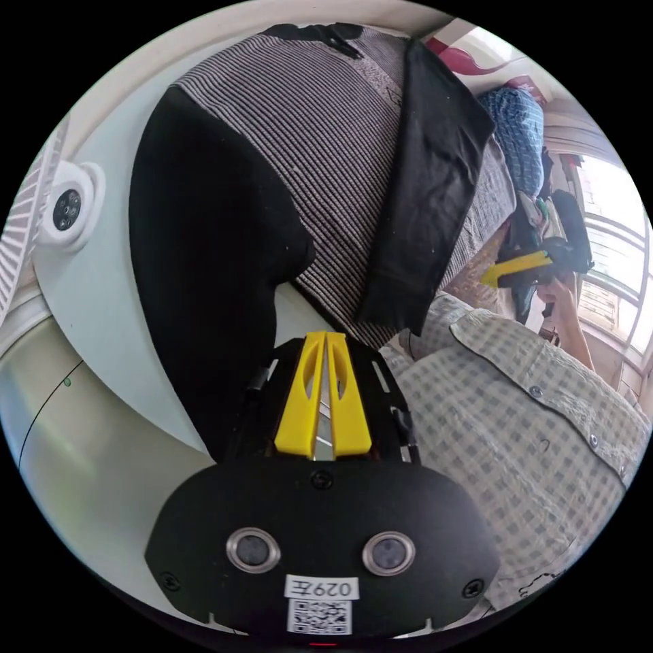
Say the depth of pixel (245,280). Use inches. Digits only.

6.7

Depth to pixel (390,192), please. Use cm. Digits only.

17.9

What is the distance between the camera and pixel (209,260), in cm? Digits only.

15.0

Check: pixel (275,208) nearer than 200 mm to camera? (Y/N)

Y.

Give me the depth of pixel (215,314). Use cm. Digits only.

17.3

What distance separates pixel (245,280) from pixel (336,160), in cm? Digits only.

15.4

